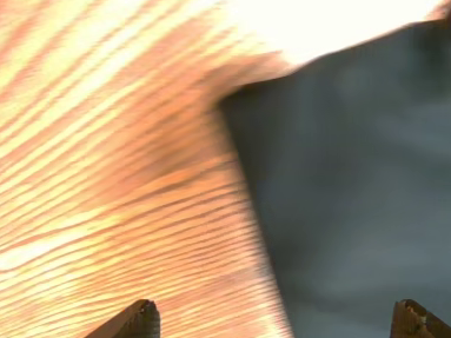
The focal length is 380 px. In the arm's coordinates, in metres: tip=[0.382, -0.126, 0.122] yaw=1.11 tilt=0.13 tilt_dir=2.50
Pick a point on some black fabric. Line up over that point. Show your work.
Black fabric: pixel (436, 148)
Spot straight below the gripper: (269, 172)
Gap right in the image ≈ 0.094 m
Gap up in the image ≈ 0.014 m
Image right, in the arm's axes = (cos(yaw), sin(yaw)) = (cos(1.11), sin(1.11)) = (0.445, 0.896)
Image up, in the arm's axes = (-sin(yaw), cos(yaw)) = (-0.896, 0.445)
Move = gap right × image right + gap up × image up = 0.094 × (0.445, 0.896) + 0.014 × (-0.896, 0.445) = (0.029, 0.090) m
Target = tip + move = (0.382, -0.126) + (0.029, 0.090) = (0.411, -0.036) m
Length of the move = √(0.029² + 0.090²) = 0.095 m
Lined up before the move (within 0.02 m)? 0.095 ≥ 0.02, so no
